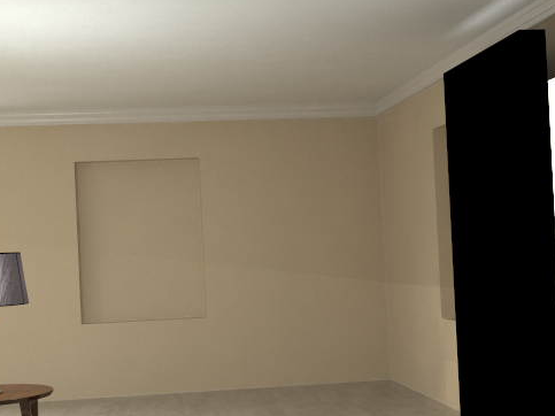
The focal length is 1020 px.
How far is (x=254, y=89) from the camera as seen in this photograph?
771 centimetres

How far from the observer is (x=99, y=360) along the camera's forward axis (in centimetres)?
827

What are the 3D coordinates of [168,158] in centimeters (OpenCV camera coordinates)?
(-91, -41, 844)

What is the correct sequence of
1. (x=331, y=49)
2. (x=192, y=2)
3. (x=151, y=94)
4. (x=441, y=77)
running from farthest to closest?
(x=151, y=94) → (x=441, y=77) → (x=331, y=49) → (x=192, y=2)

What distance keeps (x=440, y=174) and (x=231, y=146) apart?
2.03 m

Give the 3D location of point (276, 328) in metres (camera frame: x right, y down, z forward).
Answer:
(-0.01, 1.01, 8.50)

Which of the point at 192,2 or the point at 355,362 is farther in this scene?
the point at 355,362

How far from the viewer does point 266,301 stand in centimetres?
850

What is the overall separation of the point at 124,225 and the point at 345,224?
1.86 metres

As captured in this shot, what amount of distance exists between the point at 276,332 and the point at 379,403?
144 centimetres

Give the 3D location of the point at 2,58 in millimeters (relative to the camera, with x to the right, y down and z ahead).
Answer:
(-1648, -899, 6084)

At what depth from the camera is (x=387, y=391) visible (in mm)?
7943

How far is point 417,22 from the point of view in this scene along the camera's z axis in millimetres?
5685

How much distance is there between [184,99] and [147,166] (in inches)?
31.4

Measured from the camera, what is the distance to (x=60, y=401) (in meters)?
8.14

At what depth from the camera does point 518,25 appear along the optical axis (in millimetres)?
5510

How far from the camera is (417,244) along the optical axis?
25.3 feet

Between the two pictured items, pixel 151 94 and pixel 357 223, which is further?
pixel 357 223

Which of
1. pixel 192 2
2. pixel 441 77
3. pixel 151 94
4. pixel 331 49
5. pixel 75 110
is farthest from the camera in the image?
pixel 75 110

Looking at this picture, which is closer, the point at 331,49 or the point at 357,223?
the point at 331,49

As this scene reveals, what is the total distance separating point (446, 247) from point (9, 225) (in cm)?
352

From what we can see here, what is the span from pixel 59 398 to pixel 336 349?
2.33 metres

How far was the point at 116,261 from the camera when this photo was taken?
8476 mm
